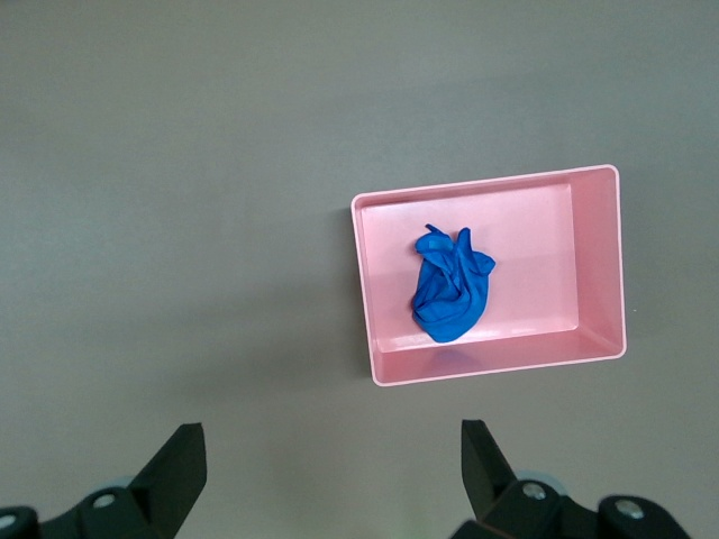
<question>When you look at this photo, can you tell me which of the two, the spot at <118, 255> or the spot at <101, 494>, is positioned farther away from the camera that took it?</question>
<answer>The spot at <118, 255>.</answer>
<question>Calculate the distance from the spot at <289, 257> to the spot at <315, 35>. A rough figure will do.</question>
<answer>Approximately 304 millimeters.</answer>
<question>What depth would a depth sensor at the camera report for the spot at <315, 35>? A rough figure will do.</question>
<answer>Approximately 582 millimeters.</answer>
<question>What depth does the camera see the spot at <96, 334> at? A rough figure will do.</question>
<answer>Approximately 638 millimeters.</answer>
<question>How far is the spot at <66, 357> from where the picture was taken? A rough figure will do.</question>
<answer>Approximately 643 millimeters.</answer>
<question>How distant is the spot at <690, 280> from the spot at <96, 334>? A rough figure will do.</question>
<answer>Approximately 875 millimeters.</answer>
<question>What distance separates the spot at <690, 280> from the camera? A rough figure will do.</question>
<answer>Approximately 626 millimeters.</answer>
